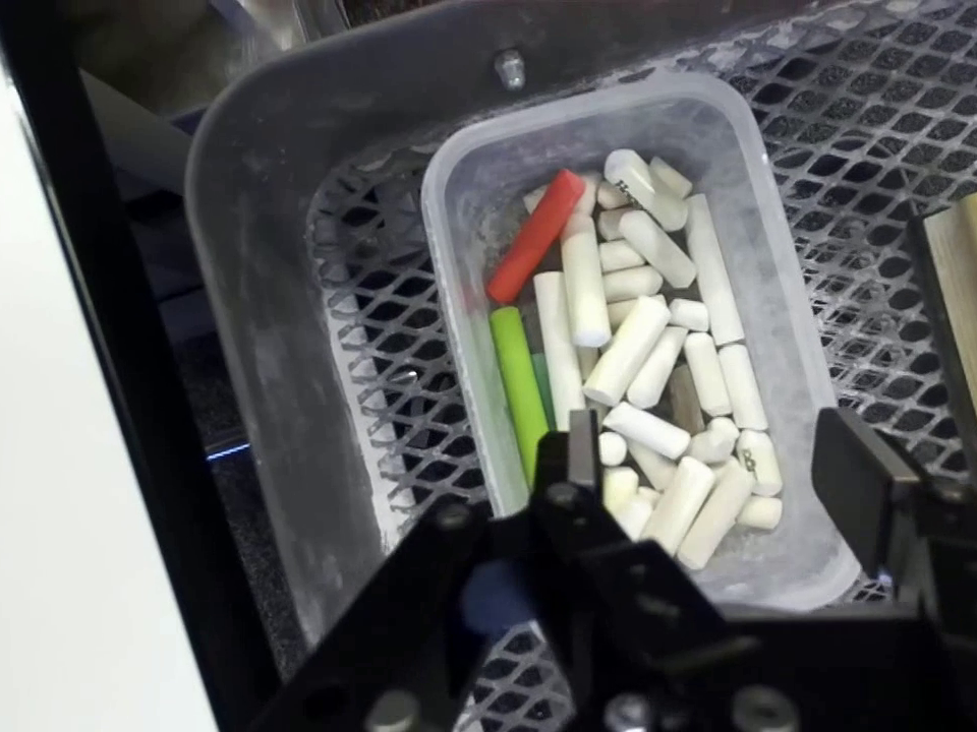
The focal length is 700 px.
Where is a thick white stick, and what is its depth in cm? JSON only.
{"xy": [702, 237], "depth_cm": 21.6}
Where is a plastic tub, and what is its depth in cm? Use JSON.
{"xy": [676, 115], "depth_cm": 18.5}
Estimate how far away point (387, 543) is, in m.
0.218
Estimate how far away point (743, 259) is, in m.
0.206
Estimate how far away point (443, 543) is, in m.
0.110
